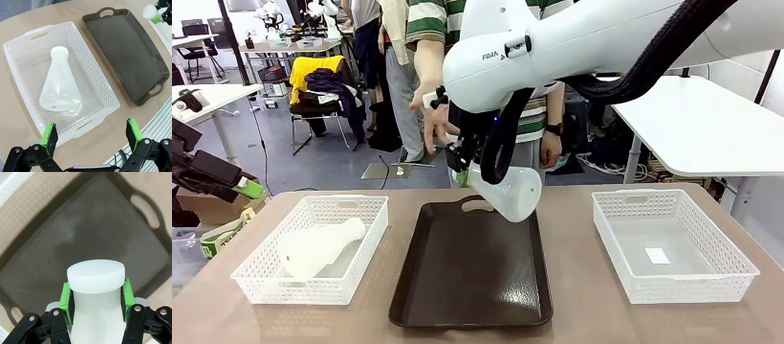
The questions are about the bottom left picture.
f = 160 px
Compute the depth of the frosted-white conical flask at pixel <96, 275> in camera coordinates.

4.5 in

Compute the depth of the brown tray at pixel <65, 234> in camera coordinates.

12.5 in

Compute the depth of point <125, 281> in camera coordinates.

5.3 in

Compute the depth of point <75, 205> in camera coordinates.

12.0 in

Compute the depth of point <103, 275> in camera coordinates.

4.4 in

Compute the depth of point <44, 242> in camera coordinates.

12.6 in

